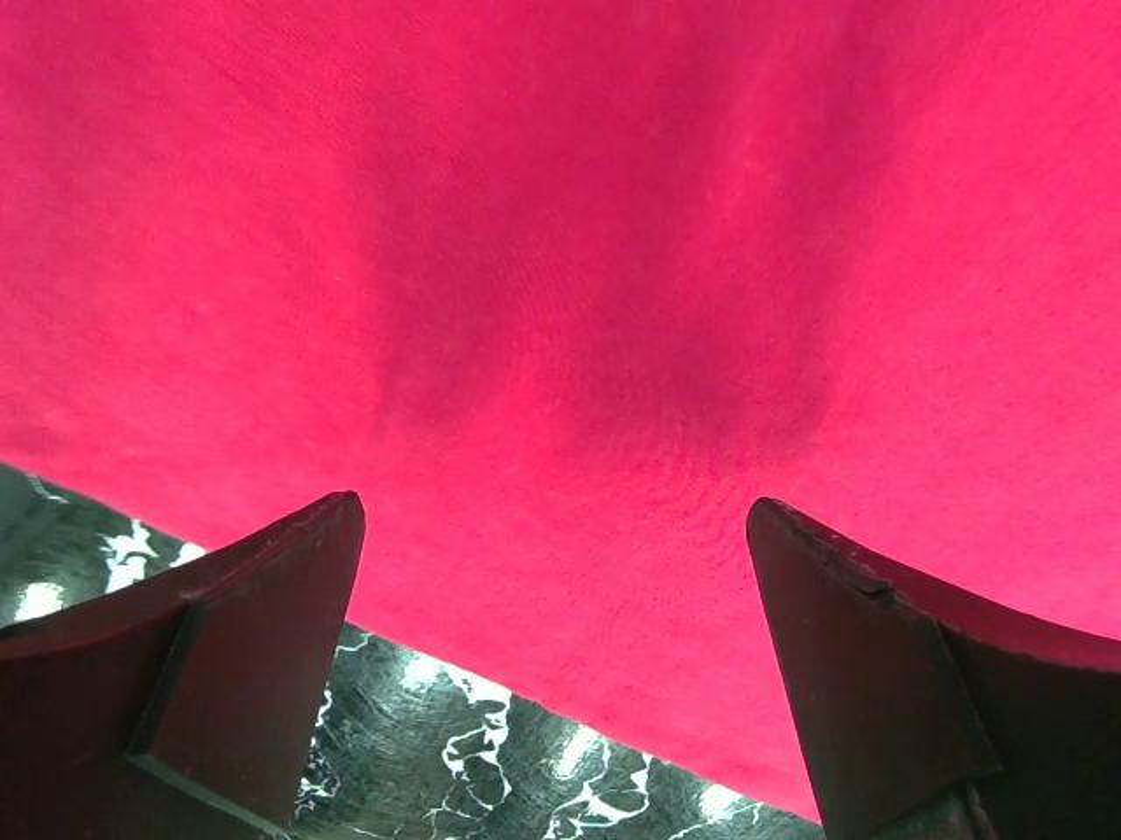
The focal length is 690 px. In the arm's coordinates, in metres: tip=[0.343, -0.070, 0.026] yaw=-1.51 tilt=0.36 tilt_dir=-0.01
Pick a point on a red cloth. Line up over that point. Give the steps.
Red cloth: pixel (570, 279)
Spot straight below the gripper: (553, 476)
Offset right in the image ≈ 0.003 m
Offset up in the image ≈ 0.048 m
Image right, in the arm's axes = (cos(yaw), sin(yaw)) = (cos(-1.51), sin(-1.51)) = (0.061, -0.998)
Image up, in the arm's axes = (-sin(yaw), cos(yaw)) = (0.998, 0.061)
Move = offset right × image right + offset up × image up = 0.003 × (0.061, -0.998) + 0.048 × (0.998, 0.061) = (0.048, 0.000) m
New position = tip + move = (0.343, -0.070) + (0.048, 0.000) = (0.391, -0.070) m
Distance to move = √(0.048² + 0.000²) = 0.048 m
Lined up to begin with (within 0.02 m)? 0.048 ≥ 0.02, so no
